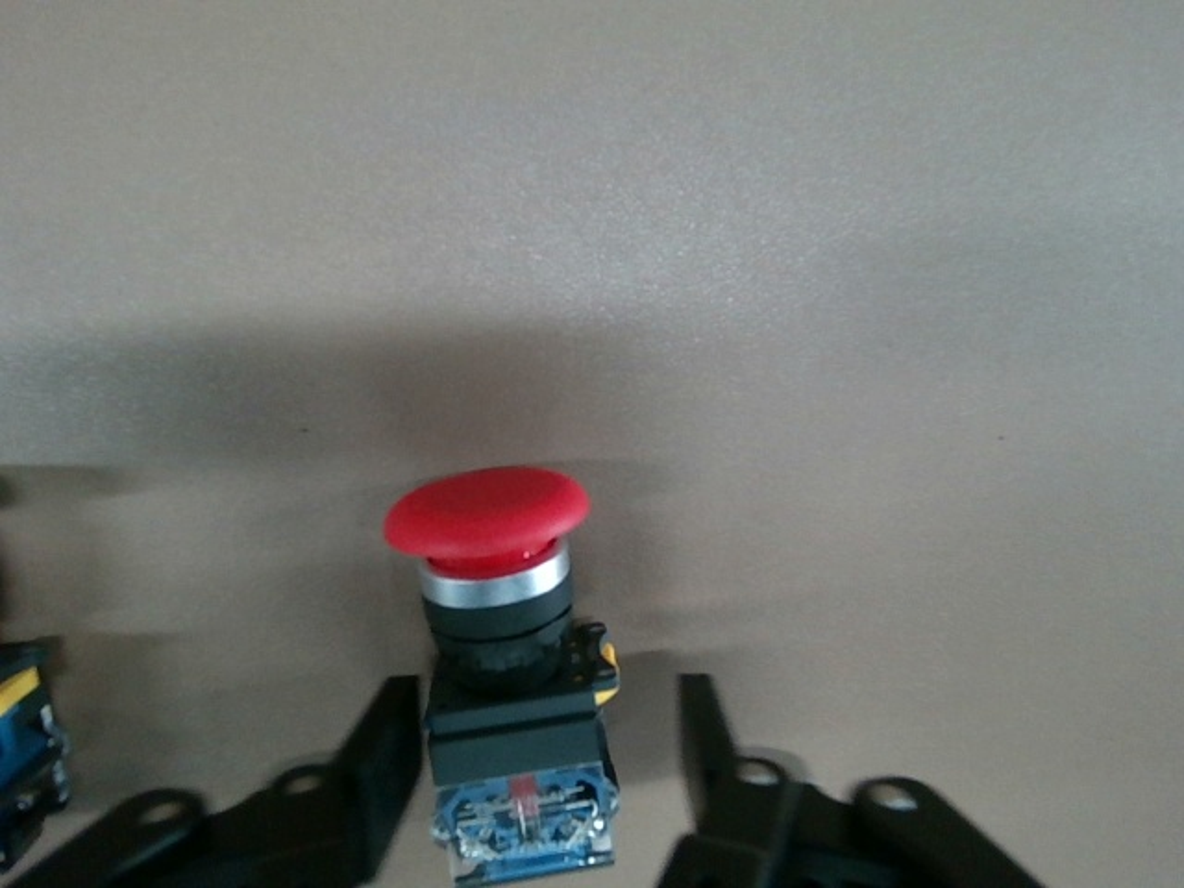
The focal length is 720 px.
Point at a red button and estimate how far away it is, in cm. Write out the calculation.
Position in the image: (487, 522)
Edge pixels: (389, 543), (588, 503)
Size in pixels = √((588 − 389)² + (543 − 503)²) = 203 px
True size ≈ 3.9 cm
Distance = focal length × true size ÷ size in pixels = 720 × 3.9 ÷ 203 = 13.8 cm
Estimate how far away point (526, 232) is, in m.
0.15
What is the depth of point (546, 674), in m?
0.14
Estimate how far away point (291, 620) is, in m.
0.16
